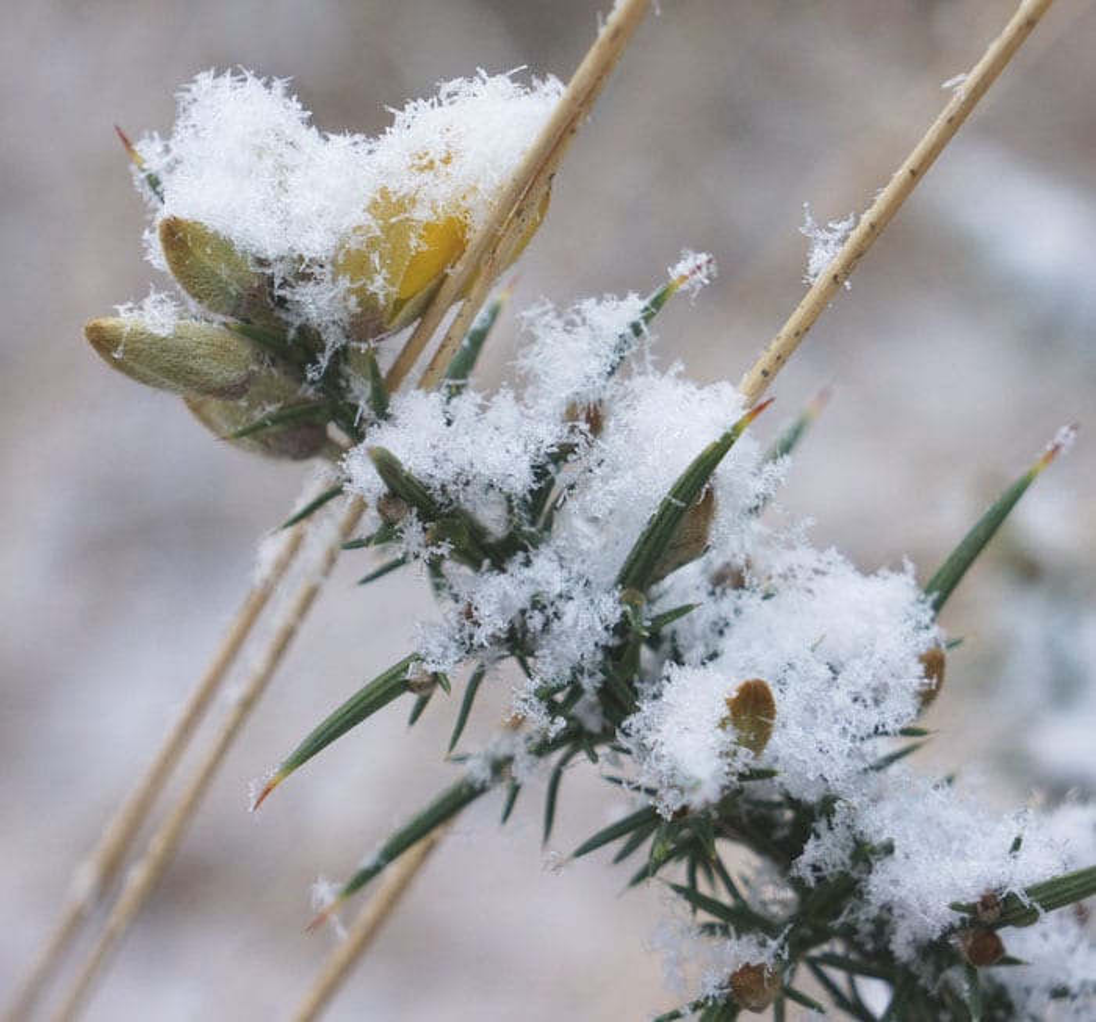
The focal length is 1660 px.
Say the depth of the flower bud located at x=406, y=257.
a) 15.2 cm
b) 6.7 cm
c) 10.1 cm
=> c) 10.1 cm
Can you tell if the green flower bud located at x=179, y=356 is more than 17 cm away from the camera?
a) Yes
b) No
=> b) No
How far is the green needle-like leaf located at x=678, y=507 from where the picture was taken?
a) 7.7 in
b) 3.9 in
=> b) 3.9 in
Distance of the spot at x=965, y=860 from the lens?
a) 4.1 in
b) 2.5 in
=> a) 4.1 in
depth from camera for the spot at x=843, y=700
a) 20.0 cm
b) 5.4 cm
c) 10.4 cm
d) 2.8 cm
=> c) 10.4 cm
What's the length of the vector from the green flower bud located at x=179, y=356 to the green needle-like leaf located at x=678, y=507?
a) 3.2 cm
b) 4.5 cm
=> a) 3.2 cm
